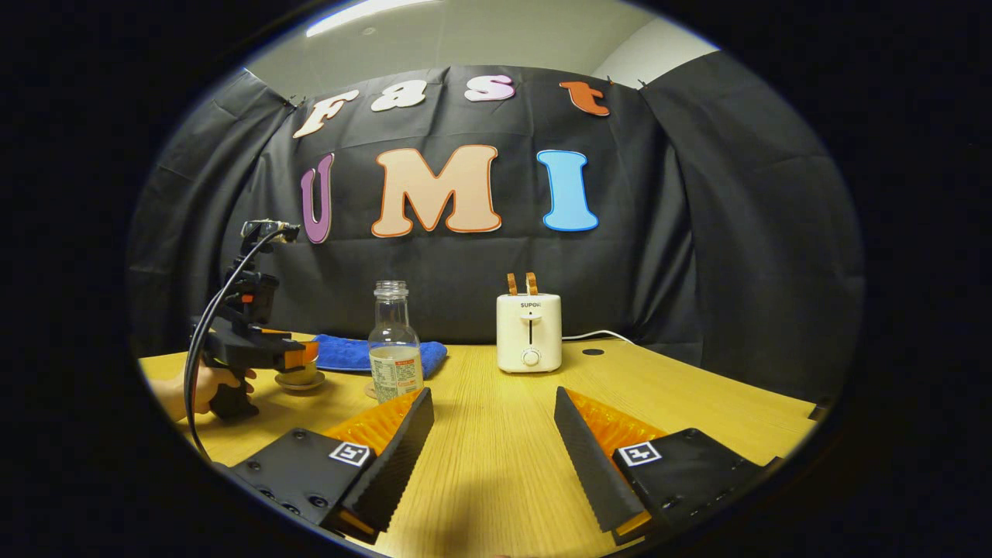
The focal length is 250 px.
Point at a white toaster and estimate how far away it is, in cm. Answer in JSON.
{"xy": [528, 312], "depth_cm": 41.4}
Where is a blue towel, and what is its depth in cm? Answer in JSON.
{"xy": [342, 353], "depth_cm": 41.9}
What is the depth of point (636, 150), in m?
0.588
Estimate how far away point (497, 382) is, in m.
0.392
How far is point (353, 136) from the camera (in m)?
0.616
